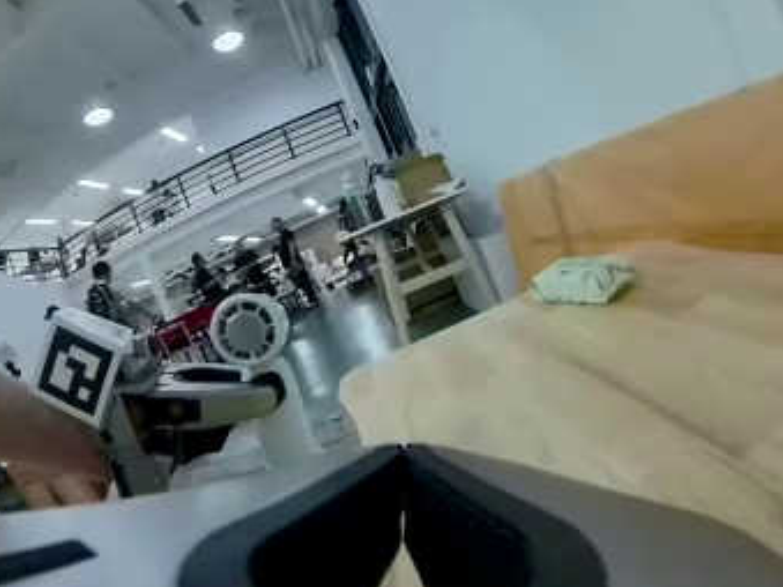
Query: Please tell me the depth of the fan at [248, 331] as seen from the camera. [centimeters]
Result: Around 25.9cm.
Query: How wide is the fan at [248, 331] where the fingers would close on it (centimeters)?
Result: Just about 6.3cm.
